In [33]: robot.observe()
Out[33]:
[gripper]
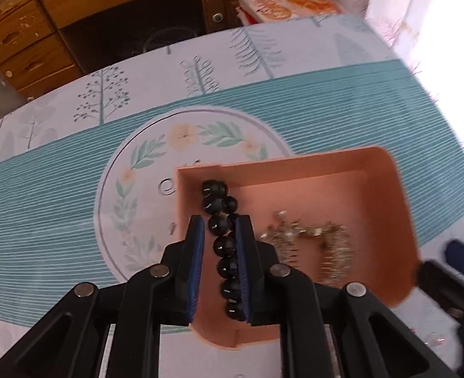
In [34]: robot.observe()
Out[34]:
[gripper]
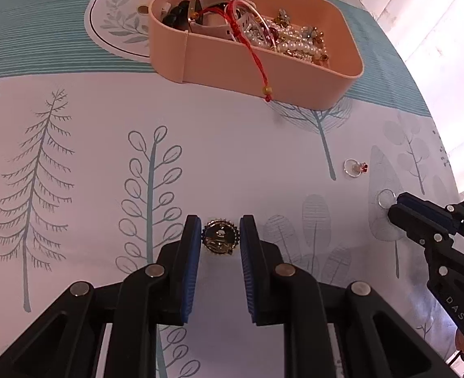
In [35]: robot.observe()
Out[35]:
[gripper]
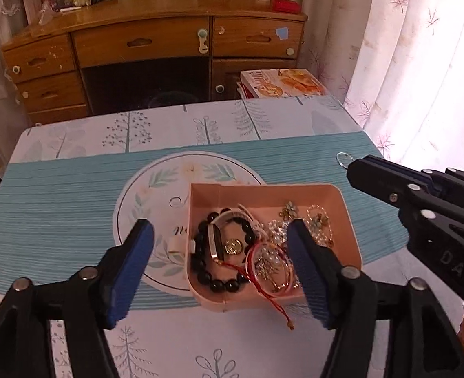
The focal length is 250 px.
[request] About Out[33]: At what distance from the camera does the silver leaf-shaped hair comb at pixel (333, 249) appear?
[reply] I'd estimate 20.7 cm.
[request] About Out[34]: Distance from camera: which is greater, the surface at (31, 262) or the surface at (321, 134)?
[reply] My answer is the surface at (321, 134).
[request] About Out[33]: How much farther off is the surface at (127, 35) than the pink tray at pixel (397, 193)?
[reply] Around 55.6 cm, I think.
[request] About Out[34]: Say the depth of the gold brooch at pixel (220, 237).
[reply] 12.6 cm or so.
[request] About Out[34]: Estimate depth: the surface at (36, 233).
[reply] It's roughly 13.4 cm from the lens.
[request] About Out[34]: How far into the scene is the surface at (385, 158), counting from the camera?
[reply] Close to 22.5 cm.
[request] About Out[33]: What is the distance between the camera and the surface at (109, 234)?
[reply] Roughly 24.2 cm.
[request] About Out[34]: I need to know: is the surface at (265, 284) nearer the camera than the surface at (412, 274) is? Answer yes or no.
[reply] Yes
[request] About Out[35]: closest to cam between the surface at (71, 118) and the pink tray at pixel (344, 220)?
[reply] The pink tray at pixel (344, 220) is nearer the lens.
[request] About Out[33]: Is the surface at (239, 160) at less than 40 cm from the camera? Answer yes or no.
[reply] Yes
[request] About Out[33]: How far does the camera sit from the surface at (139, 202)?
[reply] It's 25.3 cm away.
